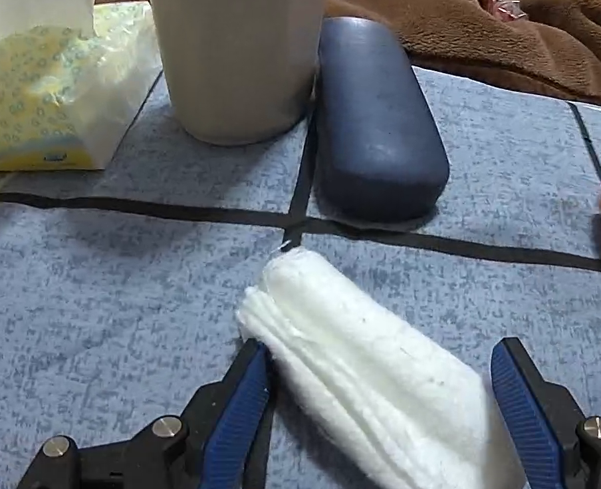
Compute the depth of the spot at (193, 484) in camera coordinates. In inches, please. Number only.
2.7

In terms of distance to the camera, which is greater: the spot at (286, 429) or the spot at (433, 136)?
spot at (433, 136)

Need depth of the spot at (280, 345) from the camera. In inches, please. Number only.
4.5

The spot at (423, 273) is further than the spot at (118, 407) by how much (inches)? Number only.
1.1

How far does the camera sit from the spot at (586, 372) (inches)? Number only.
4.5

